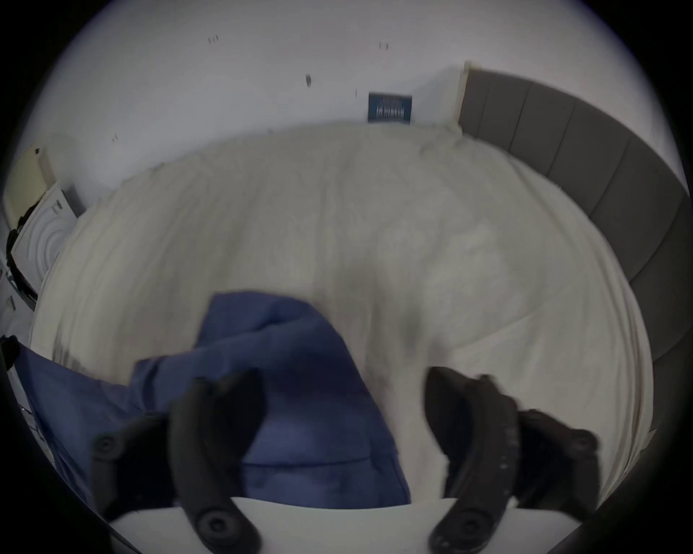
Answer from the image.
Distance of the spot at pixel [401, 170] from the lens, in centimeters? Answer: 29.1 cm
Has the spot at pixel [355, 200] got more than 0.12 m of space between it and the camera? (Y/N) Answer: Y
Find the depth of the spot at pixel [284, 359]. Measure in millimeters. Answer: 121 mm
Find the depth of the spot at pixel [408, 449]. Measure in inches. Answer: 3.8 in
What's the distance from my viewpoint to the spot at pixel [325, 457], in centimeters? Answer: 9.3 cm
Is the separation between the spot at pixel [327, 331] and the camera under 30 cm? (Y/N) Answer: Y
